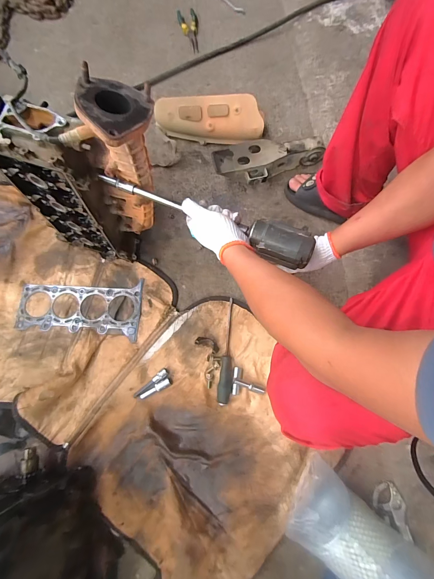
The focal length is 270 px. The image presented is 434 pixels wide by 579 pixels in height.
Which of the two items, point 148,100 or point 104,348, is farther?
point 104,348

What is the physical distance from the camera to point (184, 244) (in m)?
0.78

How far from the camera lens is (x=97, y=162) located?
519mm

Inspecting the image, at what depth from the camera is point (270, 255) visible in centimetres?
46.8

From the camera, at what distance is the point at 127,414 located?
2.127 ft

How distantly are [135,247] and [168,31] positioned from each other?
844 mm

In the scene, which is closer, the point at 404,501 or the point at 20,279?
the point at 404,501

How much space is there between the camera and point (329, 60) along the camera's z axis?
2.861 ft

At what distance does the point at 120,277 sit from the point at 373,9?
1237 millimetres

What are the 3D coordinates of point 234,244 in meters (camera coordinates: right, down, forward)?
(0.028, -0.070, 0.427)

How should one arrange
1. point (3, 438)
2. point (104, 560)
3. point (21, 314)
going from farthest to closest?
point (21, 314), point (3, 438), point (104, 560)

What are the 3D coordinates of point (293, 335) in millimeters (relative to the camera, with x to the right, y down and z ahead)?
(83, 50, 294)

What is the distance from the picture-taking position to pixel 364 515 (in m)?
0.55

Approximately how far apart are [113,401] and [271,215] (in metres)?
0.65

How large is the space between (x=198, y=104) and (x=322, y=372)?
804 millimetres

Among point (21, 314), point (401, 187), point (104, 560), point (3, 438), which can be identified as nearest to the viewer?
point (401, 187)

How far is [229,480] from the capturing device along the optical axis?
24.22 inches

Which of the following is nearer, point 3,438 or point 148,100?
point 148,100

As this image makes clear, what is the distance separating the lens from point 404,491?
0.61 m

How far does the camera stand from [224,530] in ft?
1.90

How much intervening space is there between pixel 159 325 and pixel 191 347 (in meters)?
0.10

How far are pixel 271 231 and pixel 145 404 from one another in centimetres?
50.1

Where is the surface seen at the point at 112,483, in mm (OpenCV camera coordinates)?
(-231, 430, 603)
